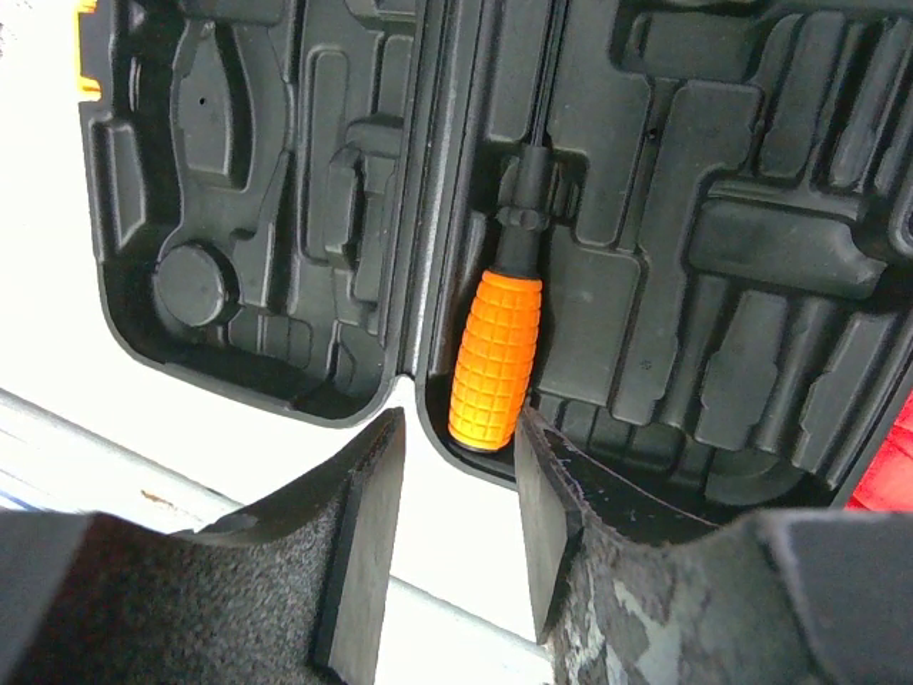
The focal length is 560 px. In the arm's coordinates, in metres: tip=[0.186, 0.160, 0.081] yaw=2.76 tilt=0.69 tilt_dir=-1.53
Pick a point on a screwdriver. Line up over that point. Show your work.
Screwdriver: pixel (492, 371)
Going straight down, the gripper lands at: (501, 374)
Offset right in the picture ≈ -0.004 m
Offset up in the picture ≈ 0.001 m
Picture right, in the arm's axes = (cos(yaw), sin(yaw)) = (cos(2.76), sin(2.76)) = (-0.928, 0.372)
Picture up, in the arm's axes = (-sin(yaw), cos(yaw)) = (-0.372, -0.928)
Move = offset right × picture right + offset up × picture up = -0.004 × (-0.928, 0.372) + 0.001 × (-0.372, -0.928) = (0.003, -0.002) m
New position = tip + move = (0.186, 0.160) + (0.003, -0.002) = (0.189, 0.158) m
Distance to move = √(0.003² + (-0.002)²) = 0.004 m
Already lined up (within 0.02 m)? 0.004 < 0.02, so yes
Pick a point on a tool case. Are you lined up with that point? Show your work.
Tool case: pixel (303, 163)
Going straight down, the gripper lands at: (501, 374)
Offset right in the picture ≈ -0.088 m
Offset up in the picture ≈ 0.072 m
Picture right, in the arm's axes = (cos(yaw), sin(yaw)) = (cos(2.76), sin(2.76)) = (-0.928, 0.372)
Picture up, in the arm's axes = (-sin(yaw), cos(yaw)) = (-0.372, -0.928)
Move = offset right × picture right + offset up × picture up = -0.088 × (-0.928, 0.372) + 0.072 × (-0.372, -0.928) = (0.055, -0.100) m
New position = tip + move = (0.186, 0.160) + (0.055, -0.100) = (0.241, 0.060) m
Distance to move = √(0.055² + (-0.100)²) = 0.114 m
Lined up (within 0.02 m)? 0.114 ≥ 0.02, so no
